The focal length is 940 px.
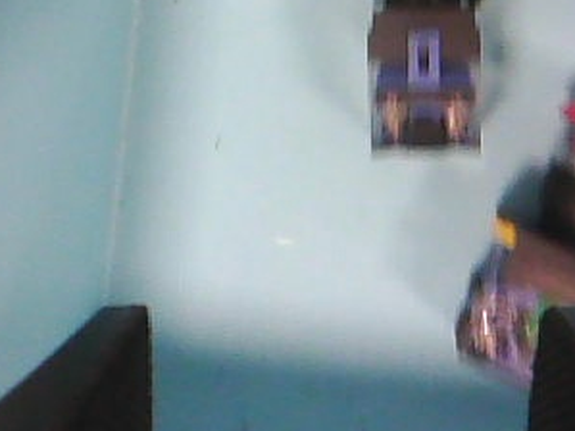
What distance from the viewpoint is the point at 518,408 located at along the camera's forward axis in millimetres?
282

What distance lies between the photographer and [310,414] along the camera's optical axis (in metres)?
0.291

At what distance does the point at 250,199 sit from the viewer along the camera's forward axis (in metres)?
0.286

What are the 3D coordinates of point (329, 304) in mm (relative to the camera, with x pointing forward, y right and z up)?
(286, 13, -27)

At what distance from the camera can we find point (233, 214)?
0.287 m

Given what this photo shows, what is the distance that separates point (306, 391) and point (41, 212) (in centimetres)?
9.8

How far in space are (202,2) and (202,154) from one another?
45mm

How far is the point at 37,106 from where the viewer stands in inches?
9.26

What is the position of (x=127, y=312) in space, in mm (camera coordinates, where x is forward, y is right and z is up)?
(112, -18, -11)

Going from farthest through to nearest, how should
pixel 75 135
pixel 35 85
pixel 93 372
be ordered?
pixel 75 135 → pixel 35 85 → pixel 93 372

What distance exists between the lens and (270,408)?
29.3 centimetres

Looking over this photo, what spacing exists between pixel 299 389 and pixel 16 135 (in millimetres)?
117

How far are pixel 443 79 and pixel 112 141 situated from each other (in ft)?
0.335

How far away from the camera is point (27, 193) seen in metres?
0.238

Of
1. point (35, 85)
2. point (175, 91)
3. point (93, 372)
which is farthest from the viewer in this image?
point (175, 91)

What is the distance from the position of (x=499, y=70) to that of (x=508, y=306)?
7.0 cm

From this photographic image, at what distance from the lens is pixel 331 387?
290 millimetres

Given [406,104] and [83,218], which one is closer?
[406,104]

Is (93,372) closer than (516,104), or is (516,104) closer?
(93,372)

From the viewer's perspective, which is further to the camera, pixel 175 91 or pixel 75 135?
pixel 175 91

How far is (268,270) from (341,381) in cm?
4.0

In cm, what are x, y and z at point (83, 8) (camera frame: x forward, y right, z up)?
(25.3, -5.4, 5.5)

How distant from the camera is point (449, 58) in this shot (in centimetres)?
24.3
